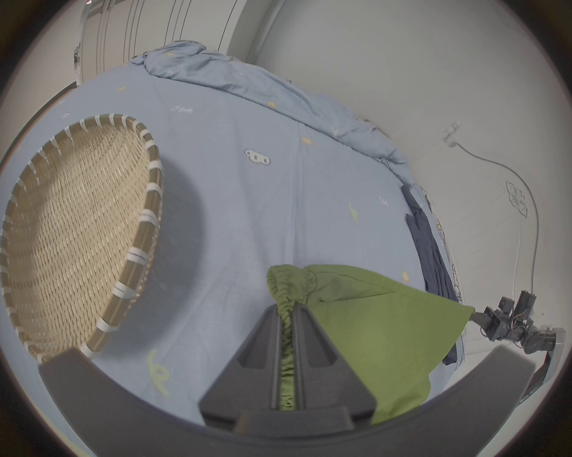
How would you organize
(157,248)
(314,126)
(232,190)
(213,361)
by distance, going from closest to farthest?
(213,361), (157,248), (232,190), (314,126)

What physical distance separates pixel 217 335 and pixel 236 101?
0.522 m

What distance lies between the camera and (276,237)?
216 mm

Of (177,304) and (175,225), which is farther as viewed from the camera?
(175,225)

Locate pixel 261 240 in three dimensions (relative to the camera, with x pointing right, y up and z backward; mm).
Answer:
(-34, -16, -204)

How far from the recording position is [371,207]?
38.6cm

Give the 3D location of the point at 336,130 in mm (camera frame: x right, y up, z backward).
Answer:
(180, 355, -485)

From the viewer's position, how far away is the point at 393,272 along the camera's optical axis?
12.19 inches

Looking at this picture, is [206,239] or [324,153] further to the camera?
[324,153]

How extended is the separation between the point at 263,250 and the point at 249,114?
36.3 centimetres

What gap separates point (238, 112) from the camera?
32.5 cm

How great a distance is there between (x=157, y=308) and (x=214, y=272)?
7.4 cm

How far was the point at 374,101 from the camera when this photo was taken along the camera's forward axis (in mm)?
1034

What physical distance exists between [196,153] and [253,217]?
149 mm

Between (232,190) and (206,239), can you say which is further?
(232,190)

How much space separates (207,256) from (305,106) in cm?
55.5

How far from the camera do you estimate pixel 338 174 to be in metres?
0.380

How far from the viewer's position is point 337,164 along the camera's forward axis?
40.4 cm

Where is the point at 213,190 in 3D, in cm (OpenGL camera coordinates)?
(-10.5, 5.4, -20.4)

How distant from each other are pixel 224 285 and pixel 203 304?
0.031 meters

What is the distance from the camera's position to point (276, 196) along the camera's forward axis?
0.250m

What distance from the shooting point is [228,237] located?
186mm

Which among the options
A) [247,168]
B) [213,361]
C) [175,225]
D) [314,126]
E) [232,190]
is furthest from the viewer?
[314,126]
